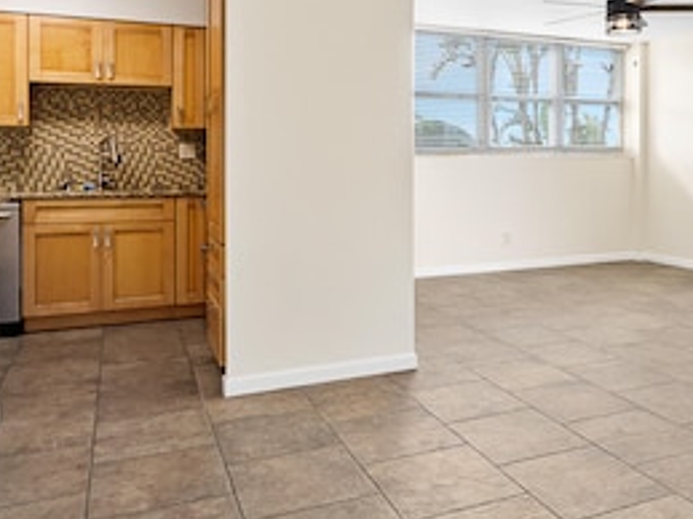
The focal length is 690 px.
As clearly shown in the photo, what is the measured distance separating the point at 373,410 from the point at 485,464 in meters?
0.79

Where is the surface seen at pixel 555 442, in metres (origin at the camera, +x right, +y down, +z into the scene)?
(0.94, 0.80, 3.05)

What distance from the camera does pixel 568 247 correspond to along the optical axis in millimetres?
7715

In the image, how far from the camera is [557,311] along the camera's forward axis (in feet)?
18.0

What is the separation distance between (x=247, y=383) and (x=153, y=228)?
6.52 ft

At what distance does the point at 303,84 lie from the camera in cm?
374

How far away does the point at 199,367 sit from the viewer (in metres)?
4.43

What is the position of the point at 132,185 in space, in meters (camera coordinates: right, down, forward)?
(-1.66, -0.63, 5.87)

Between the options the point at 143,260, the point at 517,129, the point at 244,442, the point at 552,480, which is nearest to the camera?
the point at 552,480

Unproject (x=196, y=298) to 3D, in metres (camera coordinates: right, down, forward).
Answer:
(-1.09, 0.26, 5.64)

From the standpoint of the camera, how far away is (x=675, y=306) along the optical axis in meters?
5.52

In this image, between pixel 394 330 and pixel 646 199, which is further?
pixel 646 199

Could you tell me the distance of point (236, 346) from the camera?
386 centimetres

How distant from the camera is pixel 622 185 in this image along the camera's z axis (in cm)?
782

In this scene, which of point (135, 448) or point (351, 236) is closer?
point (135, 448)

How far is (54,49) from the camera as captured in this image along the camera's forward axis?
5.25 metres

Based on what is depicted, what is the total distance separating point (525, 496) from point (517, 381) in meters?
1.33

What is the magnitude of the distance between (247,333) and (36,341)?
2.05 meters

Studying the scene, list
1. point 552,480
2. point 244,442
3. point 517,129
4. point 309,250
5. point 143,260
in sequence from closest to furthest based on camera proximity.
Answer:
point 552,480
point 244,442
point 309,250
point 143,260
point 517,129

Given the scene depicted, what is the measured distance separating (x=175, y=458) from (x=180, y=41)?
347 centimetres

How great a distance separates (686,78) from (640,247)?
2.11 metres

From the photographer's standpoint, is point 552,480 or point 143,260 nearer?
point 552,480

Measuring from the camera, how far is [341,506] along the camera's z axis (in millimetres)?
2637
